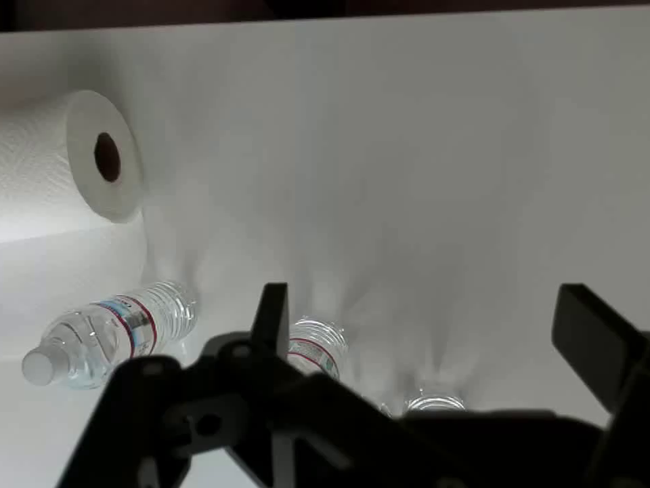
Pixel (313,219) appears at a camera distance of 0.508 meters.
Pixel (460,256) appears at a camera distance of 0.490 meters.
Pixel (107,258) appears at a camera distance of 0.544 meters.
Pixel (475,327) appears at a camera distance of 0.495 meters.
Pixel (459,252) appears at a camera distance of 0.490 meters.
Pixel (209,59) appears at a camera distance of 0.509 meters.
